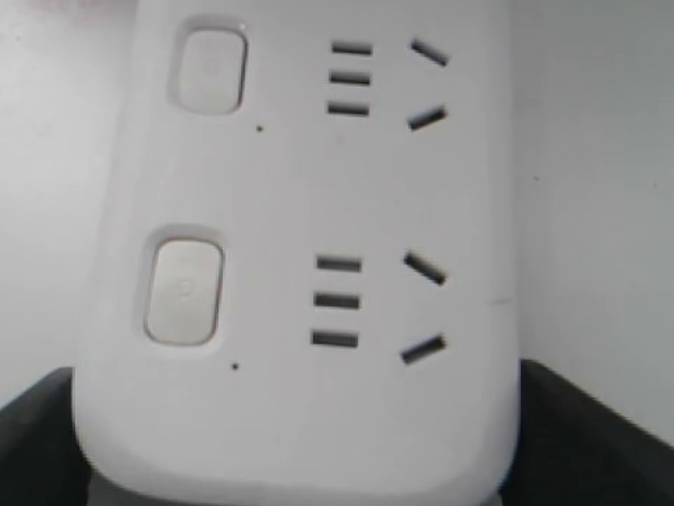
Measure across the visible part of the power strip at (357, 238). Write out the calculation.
True size: about 6.3 cm
Endpoints: (102, 238), (514, 238)
Apparent size = 514 - 102 = 412 px
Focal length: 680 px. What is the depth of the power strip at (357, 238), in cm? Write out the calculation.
Distance from the camera = focal length * true size / apparent size = 680 * 6.3 / 412 = 10.4 cm
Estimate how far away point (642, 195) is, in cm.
15.0
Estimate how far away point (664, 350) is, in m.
0.14
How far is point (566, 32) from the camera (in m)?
0.16
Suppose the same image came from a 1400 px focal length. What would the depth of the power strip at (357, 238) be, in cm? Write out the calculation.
Distance from the camera = focal length * true size / apparent size = 1400 * 6.3 / 412 = 21.4 cm
